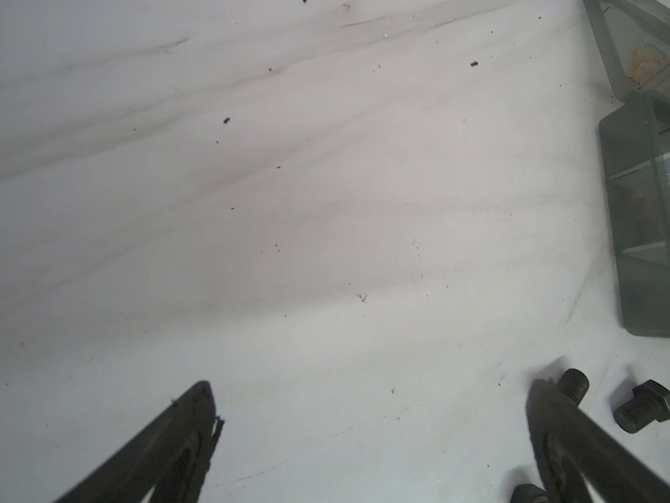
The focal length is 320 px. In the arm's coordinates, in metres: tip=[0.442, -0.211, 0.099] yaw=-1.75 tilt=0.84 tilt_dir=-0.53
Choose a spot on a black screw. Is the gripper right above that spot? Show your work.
Black screw: pixel (653, 405)
Spot straight below the gripper: (315, 367)
Gap right in the image ≈ 0.240 m
Gap up in the image ≈ -0.031 m
Image right, in the arm's axes = (cos(yaw), sin(yaw)) = (cos(-1.75), sin(-1.75)) = (-0.178, -0.984)
Image up, in the arm's axes = (-sin(yaw), cos(yaw)) = (0.984, -0.178)
Move = gap right × image right + gap up × image up = 0.240 × (-0.178, -0.984) + (-0.031) × (0.984, -0.178) = (-0.073, -0.231) m
Goal = tip + move = (0.442, -0.211) + (-0.073, -0.231) = (0.369, -0.442) m
Distance to move = √((-0.073)² + (-0.231)²) = 0.242 m
Lined up (within 0.02 m)? 0.242 ≥ 0.02, so no
